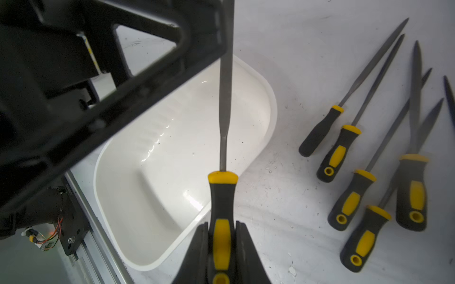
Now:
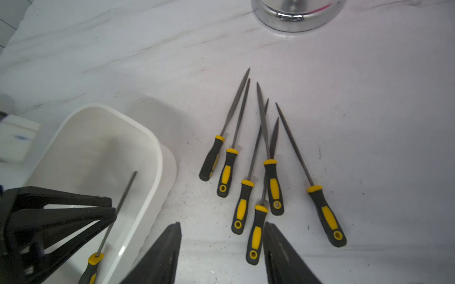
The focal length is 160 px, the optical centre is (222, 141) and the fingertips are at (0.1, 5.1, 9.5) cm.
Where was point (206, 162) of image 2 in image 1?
[312, 134]
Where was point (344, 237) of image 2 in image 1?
out of view
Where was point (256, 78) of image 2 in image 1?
[415, 36]
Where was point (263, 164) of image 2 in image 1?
[400, 158]
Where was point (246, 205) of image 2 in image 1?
[359, 201]
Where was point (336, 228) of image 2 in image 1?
out of view
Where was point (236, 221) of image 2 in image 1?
[339, 214]
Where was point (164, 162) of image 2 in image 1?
[274, 120]
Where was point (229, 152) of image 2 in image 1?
[346, 130]
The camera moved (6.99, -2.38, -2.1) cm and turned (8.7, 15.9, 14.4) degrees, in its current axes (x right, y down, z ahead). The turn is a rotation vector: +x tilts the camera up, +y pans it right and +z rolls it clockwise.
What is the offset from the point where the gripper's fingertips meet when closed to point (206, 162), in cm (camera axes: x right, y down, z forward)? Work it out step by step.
In image 1: (312, 134)
Lens distortion: small
With the camera's turn undone = (312, 134) rotated by (-8.7, -15.9, -14.4) degrees = (259, 143)
Disparity in x = 259 - 206 = 53 px
Pixels from centre = 259 - 222 = 37 px
Depth = (focal length * move right - pixels from centre * move ahead) / disparity = (160 * 6.99 - 37 * (-2.1)) / 53 = (1118.4 - (-77.7)) / 53 = 1196.1 / 53 = 22.6 cm
Right of the camera: about -2.3 cm
Down from the camera: about 2.7 cm
From the fingertips = (right, down, depth) - fingertips = (-2.3, 2.7, 22.6) - (0.1, 5.1, 9.5) = (-2.4, -2.4, 13.1) cm
Between the fingers? no
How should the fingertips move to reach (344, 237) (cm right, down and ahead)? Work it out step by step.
In image 1: out of view, so can't triangulate
Estimated depth: about 17.5 cm
Right of the camera: about 13.4 cm
Down from the camera: about 9.8 cm
From the fingertips = (right, down, depth) - fingertips = (13.4, 9.8, 17.5) - (0.1, 5.1, 9.5) = (13.3, 4.7, 8.0) cm
Between the fingers? no
